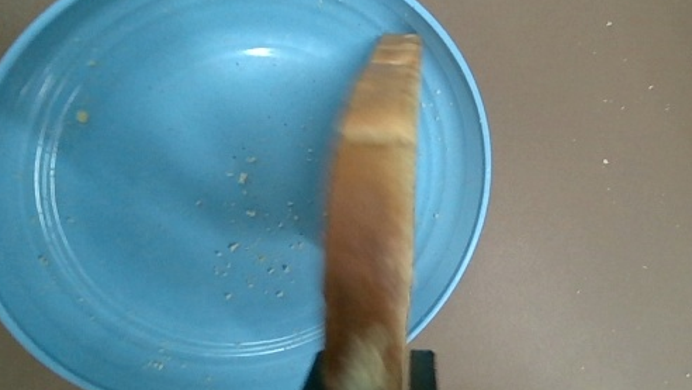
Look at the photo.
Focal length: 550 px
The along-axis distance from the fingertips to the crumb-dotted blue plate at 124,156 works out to 0.047 m.
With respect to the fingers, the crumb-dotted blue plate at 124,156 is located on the left.
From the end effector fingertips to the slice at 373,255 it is 0.067 m.
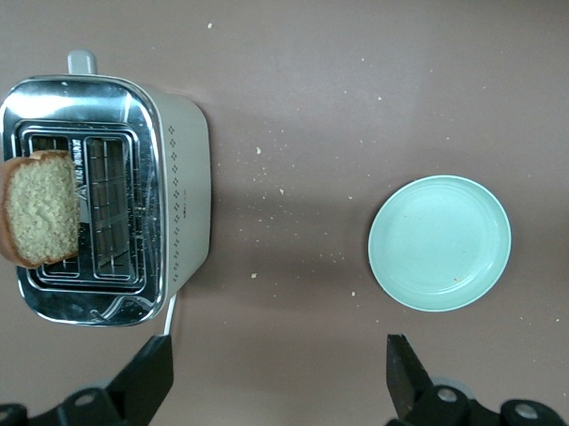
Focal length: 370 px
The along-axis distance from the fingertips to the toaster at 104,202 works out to 0.196 m.
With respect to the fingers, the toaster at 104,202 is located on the left.
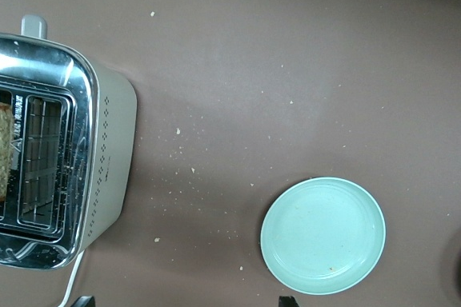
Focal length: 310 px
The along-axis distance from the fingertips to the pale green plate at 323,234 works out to 0.347 m.
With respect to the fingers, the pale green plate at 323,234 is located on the right.
